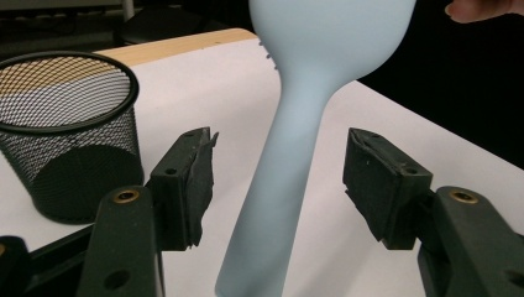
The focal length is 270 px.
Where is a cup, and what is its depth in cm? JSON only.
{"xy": [69, 89], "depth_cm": 20.3}
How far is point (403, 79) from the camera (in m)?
0.555
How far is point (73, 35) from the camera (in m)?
1.569
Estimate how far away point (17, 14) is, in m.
1.492
